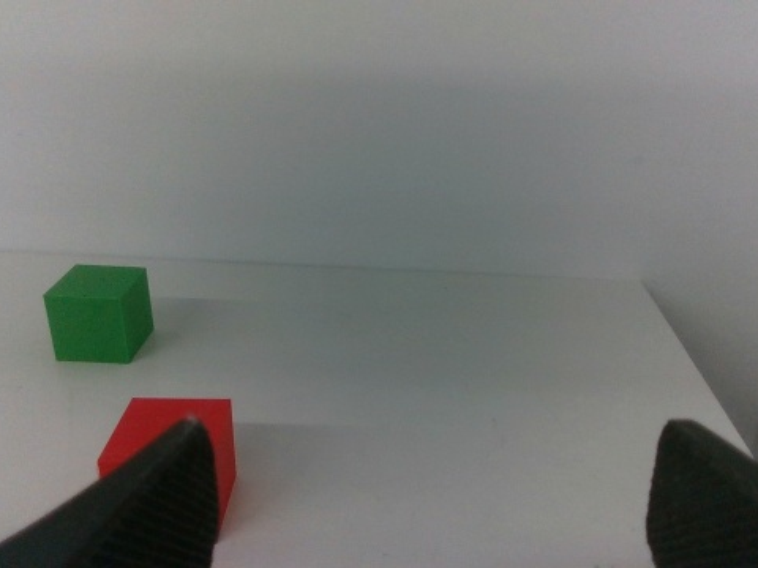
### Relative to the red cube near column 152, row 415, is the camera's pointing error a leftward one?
no

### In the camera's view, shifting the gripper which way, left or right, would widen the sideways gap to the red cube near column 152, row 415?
right

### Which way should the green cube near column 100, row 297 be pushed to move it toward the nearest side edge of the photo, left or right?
left

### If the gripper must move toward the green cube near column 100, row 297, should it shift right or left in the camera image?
left

